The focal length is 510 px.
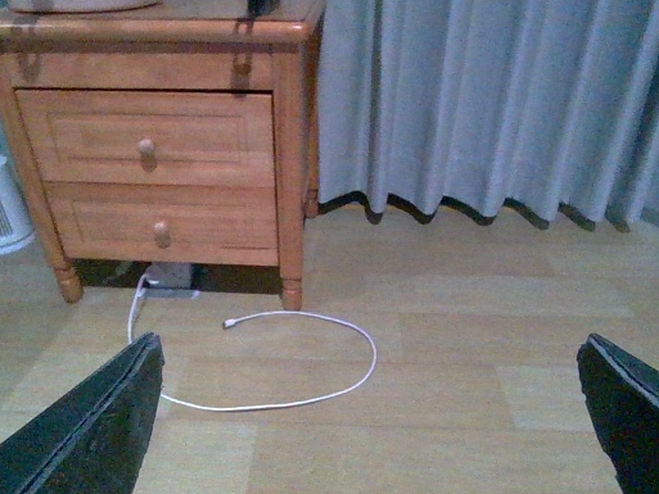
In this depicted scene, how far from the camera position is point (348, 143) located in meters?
1.076

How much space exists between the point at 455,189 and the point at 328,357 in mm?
500

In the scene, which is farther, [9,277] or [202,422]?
[9,277]

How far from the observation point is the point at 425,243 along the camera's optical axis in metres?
1.164

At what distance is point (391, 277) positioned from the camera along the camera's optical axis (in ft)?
3.459

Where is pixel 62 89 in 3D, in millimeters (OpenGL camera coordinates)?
(-393, 232, -739)

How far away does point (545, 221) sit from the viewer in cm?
121.7

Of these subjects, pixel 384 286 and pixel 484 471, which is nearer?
pixel 484 471

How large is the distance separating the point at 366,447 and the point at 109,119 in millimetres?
605

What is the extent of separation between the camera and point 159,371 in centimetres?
10.3

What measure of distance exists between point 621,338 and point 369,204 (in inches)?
23.14

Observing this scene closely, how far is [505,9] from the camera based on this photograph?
925 millimetres

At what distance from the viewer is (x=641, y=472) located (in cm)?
8.4

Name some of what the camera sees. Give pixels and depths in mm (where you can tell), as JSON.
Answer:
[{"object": "looped white cable", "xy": [312, 400]}, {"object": "wood floor", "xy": [452, 424], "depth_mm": 748}]

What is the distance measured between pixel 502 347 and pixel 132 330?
0.654m

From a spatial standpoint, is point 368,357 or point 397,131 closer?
point 368,357

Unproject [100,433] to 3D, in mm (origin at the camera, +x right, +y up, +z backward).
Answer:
(-35, -28, -78)

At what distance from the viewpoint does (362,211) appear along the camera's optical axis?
127.1 cm
